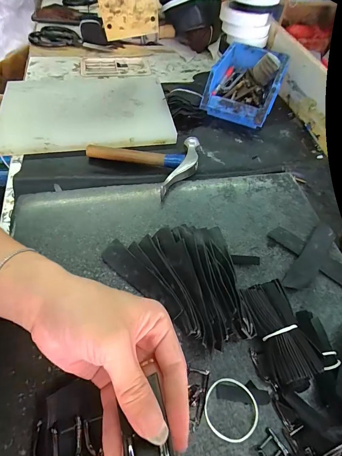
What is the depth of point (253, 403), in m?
0.232
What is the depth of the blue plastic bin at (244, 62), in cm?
51.7
